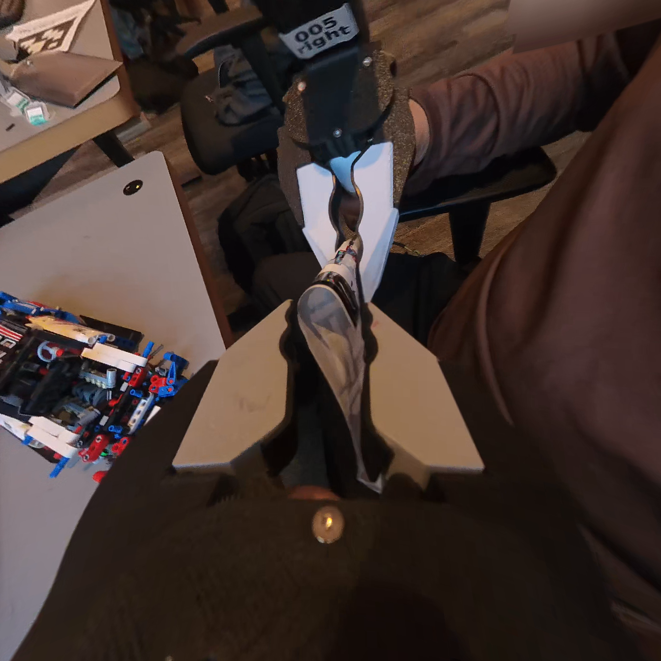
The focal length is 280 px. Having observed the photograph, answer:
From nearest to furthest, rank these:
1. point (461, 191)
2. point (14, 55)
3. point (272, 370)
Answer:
1. point (272, 370)
2. point (461, 191)
3. point (14, 55)

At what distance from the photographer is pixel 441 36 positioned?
1.69 metres

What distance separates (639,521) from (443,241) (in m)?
1.09

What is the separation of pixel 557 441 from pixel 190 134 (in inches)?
47.38

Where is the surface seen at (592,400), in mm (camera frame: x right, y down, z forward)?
(152, 41, 161)

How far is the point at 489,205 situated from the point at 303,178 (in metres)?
0.31

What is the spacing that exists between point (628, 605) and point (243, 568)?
10.64 inches

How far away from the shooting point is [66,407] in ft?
0.83

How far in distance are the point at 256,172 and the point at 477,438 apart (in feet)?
4.26

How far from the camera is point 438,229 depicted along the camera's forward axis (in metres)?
1.13

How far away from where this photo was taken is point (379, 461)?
0.239 ft

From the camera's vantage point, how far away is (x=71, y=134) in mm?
423

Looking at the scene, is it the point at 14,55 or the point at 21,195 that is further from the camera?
the point at 14,55

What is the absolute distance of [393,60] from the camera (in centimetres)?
16.5

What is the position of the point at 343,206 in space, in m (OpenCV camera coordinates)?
(0.010, -0.098, 0.219)

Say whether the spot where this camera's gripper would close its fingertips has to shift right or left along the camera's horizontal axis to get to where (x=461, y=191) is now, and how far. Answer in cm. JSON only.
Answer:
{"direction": "right", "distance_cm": 15.3}

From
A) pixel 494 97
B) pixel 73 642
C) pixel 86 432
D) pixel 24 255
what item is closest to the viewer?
pixel 73 642

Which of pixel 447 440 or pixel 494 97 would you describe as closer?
pixel 447 440

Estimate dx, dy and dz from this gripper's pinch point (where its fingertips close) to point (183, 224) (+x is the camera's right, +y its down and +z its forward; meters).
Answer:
(-0.204, -0.132, 0.232)

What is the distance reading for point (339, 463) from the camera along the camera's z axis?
0.30 metres

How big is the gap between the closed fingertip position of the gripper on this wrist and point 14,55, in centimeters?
87.0

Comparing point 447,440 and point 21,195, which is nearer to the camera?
point 447,440

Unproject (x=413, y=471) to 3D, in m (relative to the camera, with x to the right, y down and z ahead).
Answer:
(0.019, 0.032, 0.064)

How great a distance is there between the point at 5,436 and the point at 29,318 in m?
0.13

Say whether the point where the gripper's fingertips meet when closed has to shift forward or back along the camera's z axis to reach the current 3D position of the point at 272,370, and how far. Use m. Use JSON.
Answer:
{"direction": "back", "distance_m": 0.062}

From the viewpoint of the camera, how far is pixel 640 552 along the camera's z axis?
0.497 ft

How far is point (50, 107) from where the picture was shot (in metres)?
0.44
